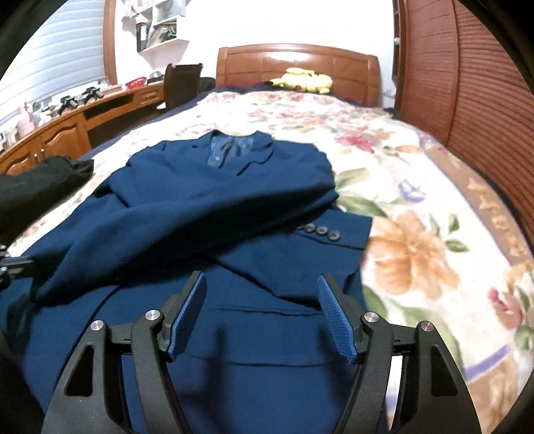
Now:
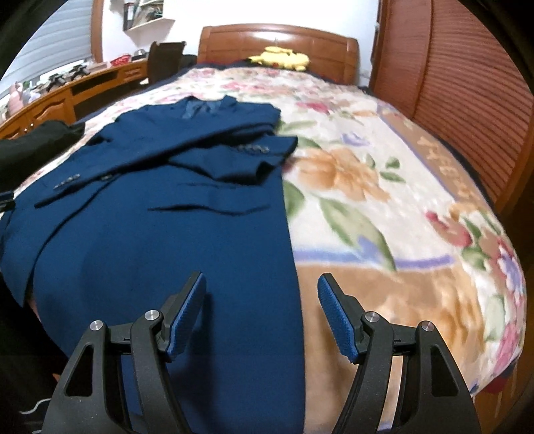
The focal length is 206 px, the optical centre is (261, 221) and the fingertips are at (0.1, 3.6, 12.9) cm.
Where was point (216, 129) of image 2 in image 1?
[257, 190]
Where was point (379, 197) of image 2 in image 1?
[451, 284]
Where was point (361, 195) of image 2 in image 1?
[437, 288]
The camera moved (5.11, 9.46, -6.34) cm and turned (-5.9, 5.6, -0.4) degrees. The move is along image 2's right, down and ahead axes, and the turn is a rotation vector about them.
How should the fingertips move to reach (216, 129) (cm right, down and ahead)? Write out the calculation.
Same point in image 1: (257, 190)
Lens distortion: too large to triangulate
Depth: about 29.1 cm
Right of the camera: about -7.0 cm
Down from the camera: about -14.2 cm
From the fingertips = (right, down, depth) - fingertips = (-7.0, -14.2, 29.1) - (0.1, 3.6, 12.9) = (-7.1, -17.8, 16.2) cm
Would the fingertips close on that exact spot? no
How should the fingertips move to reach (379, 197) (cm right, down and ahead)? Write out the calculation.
Same point in image 1: (451, 284)
Lens distortion: too large to triangulate
Depth: about 25.2 cm
Right of the camera: about 16.5 cm
Down from the camera: about -3.3 cm
From the fingertips = (right, down, depth) - fingertips = (16.5, -3.3, 25.2) - (0.1, 3.6, 12.9) = (16.4, -6.9, 12.3) cm
Would the fingertips close on that exact spot? no
